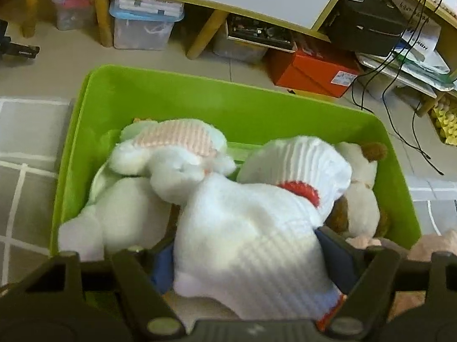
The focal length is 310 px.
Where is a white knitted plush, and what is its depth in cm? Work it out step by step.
Position in the image: (248, 234)
Edge pixels: (176, 235), (324, 266)
Span in pixels = sqrt((324 - 176)^2 + (266 - 235)^2) = 151 px
Real span ≈ 6.2 cm
Depth = focal length * real span / span in pixels = 310 * 6.2 / 151 = 12.7 cm
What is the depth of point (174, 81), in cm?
20.9
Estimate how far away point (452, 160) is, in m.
1.081
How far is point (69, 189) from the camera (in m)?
0.141
